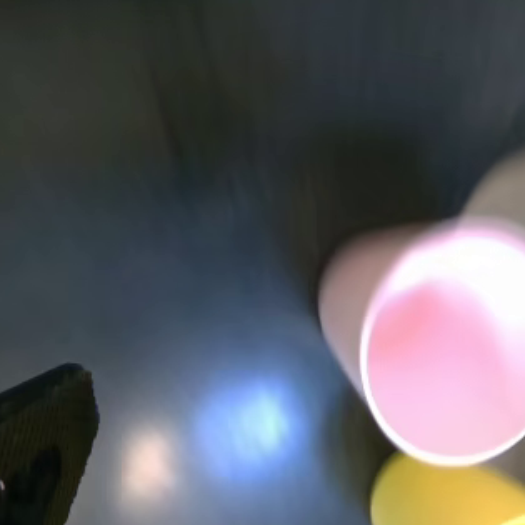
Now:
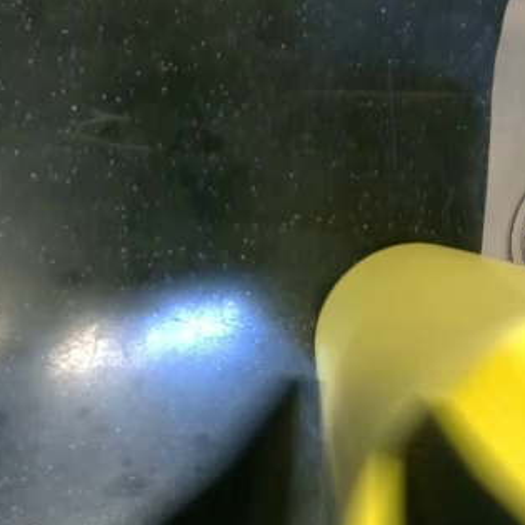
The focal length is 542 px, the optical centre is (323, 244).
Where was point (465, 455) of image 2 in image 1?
moved
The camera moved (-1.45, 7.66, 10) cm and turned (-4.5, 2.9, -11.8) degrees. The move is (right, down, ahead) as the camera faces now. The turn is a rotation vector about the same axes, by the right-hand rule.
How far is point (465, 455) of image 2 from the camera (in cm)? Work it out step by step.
In image 1: it moved, so can't triangulate
Estimated depth: about 7.0 cm
